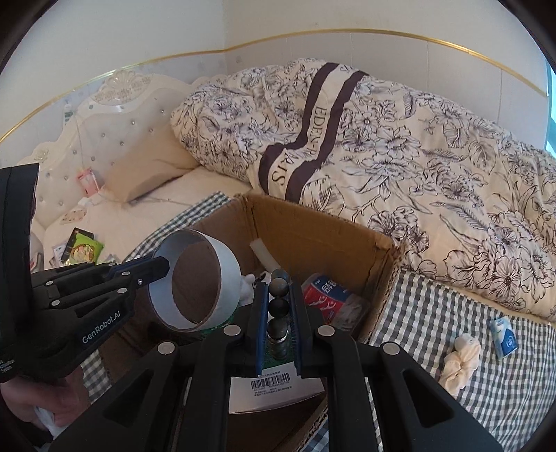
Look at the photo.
Q1. Guess how far the surface at [352, 274] is from the lens.
A1. 254 mm.

Q2. If you stretched a string from the surface at [377, 134] straight to the surface at [355, 320], how long would it be?
A2. 502 mm.

Q3. What distance is there between the surface at [254, 67] and the surface at [127, 200]?
A3. 720 mm.

Q4. As seen in the photo, which lies farther from the camera: the surface at [355, 320] or the surface at [371, 356]?
A4. The surface at [355, 320].

